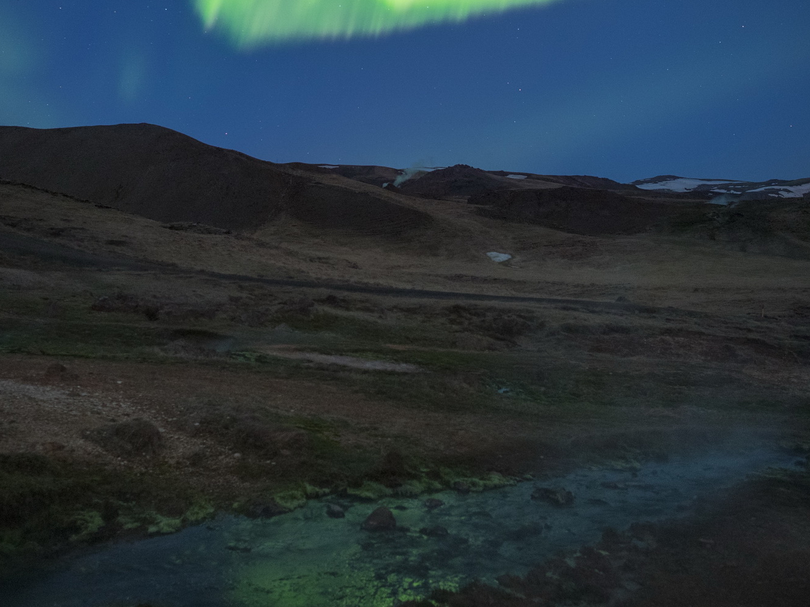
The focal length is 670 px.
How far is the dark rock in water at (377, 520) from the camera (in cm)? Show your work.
Endpoints: (362, 524), (396, 524)
True span: about 38.6 cm
Apparent span = 396 - 362 = 34 px
Depth = focal length * true span / apparent span = 670 * 38.6 / 34 = 760.6 cm
